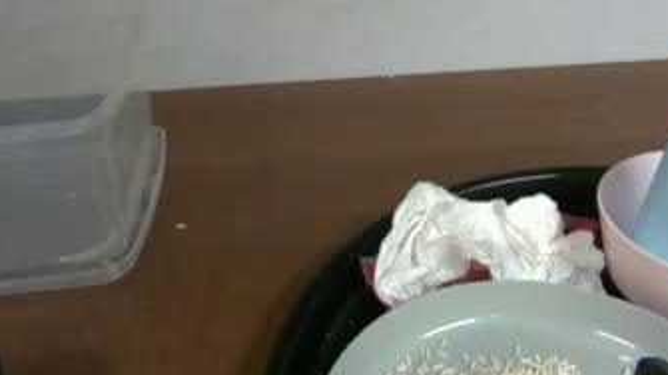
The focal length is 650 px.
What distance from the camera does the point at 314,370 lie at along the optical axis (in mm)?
316

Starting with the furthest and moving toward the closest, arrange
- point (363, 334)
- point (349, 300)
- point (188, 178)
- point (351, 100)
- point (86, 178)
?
point (351, 100), point (188, 178), point (86, 178), point (349, 300), point (363, 334)

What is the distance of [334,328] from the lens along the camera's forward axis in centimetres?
33.9

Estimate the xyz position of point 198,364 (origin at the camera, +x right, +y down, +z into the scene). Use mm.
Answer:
(-69, 89, 329)

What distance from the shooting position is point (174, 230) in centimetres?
42.8

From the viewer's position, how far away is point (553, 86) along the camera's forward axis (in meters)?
0.583

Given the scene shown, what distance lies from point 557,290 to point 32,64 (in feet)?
1.721

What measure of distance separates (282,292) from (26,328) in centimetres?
14.2

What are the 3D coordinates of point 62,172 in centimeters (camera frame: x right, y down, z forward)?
(-16.5, -0.9, 38.8)

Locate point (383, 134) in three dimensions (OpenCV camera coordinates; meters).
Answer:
(0.040, -0.043, 0.525)

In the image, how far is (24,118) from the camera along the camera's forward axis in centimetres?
59.5

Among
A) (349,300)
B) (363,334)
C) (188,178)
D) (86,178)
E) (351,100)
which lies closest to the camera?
(363,334)

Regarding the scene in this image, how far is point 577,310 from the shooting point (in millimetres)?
325

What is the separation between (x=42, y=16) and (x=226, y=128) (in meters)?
0.214

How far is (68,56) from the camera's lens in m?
0.613

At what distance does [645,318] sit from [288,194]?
0.240 m

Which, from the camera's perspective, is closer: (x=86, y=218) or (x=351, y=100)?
(x=86, y=218)

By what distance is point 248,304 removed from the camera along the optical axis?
0.364m

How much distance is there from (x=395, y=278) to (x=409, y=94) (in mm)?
280

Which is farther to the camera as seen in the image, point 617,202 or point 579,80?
point 579,80

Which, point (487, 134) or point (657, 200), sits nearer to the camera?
point (657, 200)

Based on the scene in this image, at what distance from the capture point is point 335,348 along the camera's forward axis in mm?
327

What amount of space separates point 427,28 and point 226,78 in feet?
0.651
